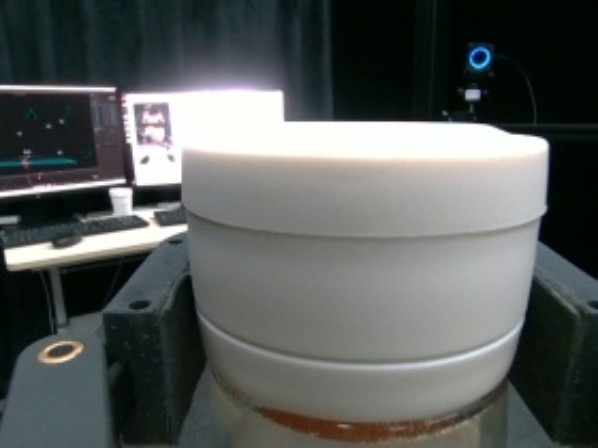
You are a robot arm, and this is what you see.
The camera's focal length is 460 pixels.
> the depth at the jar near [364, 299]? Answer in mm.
Depth: 59 millimetres.
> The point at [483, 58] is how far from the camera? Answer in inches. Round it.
The point at [483, 58] sits about 52 inches away.
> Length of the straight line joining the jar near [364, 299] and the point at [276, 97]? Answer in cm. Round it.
Around 206 centimetres.
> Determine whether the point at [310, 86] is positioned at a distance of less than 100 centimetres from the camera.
No.
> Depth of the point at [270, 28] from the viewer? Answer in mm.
Close to 2226 millimetres.
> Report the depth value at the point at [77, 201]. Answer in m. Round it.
I'd estimate 1.85 metres.
